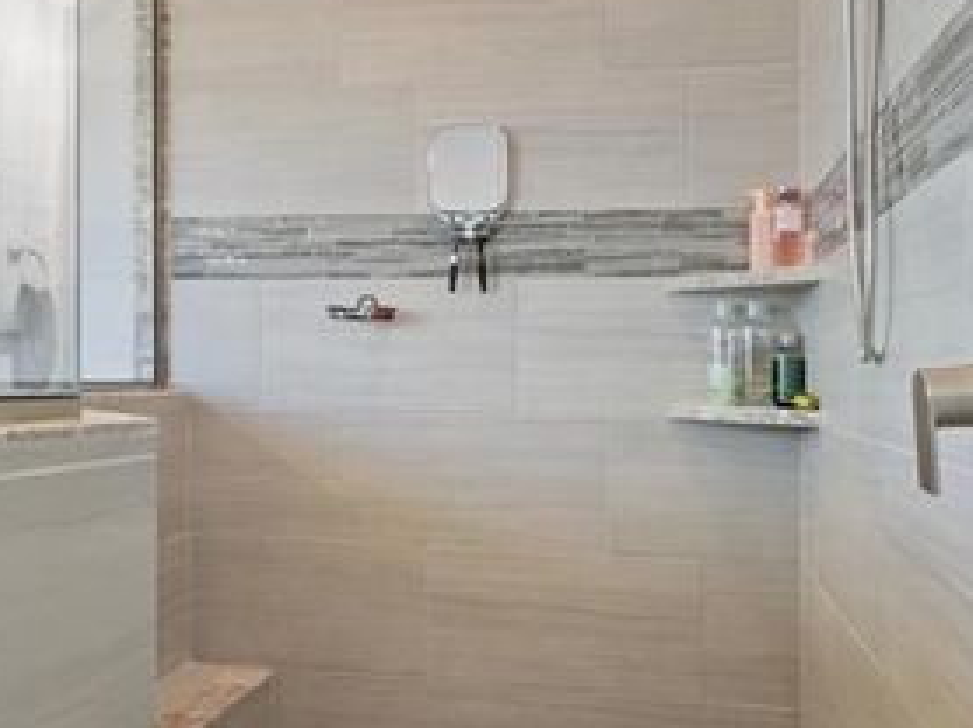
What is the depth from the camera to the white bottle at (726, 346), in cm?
206.6
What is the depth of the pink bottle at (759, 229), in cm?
202.1
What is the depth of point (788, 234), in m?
1.988
